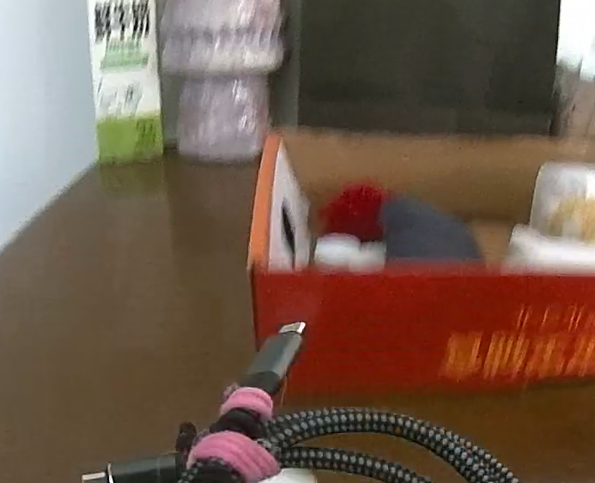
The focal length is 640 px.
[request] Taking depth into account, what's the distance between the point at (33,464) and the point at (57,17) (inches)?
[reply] 24.4 inches
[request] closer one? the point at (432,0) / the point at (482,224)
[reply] The point at (482,224)
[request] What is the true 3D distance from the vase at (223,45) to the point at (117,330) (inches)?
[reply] 13.4 inches
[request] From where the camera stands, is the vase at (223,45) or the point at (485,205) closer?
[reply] The point at (485,205)
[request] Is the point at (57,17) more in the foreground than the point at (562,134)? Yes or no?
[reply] No
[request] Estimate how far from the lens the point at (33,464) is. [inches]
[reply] 10.3 inches
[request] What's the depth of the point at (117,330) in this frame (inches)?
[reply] 14.4 inches
